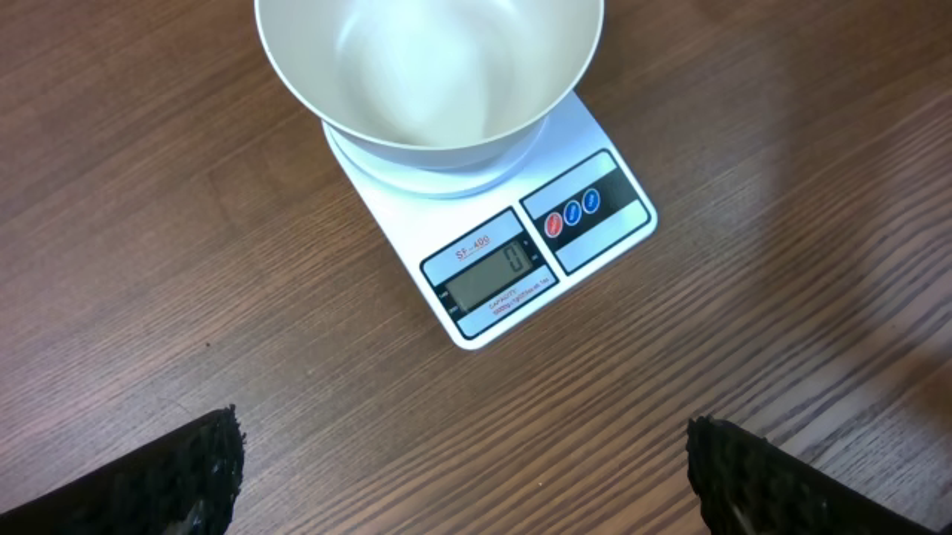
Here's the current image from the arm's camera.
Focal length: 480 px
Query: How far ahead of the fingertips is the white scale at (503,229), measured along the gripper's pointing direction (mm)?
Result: 204 mm.
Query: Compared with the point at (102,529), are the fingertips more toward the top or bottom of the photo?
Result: Top.
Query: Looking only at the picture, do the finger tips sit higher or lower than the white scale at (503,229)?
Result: Lower.
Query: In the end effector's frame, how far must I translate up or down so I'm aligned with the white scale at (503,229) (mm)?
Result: Down: 36 mm.
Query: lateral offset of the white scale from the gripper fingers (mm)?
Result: Right: 16 mm.
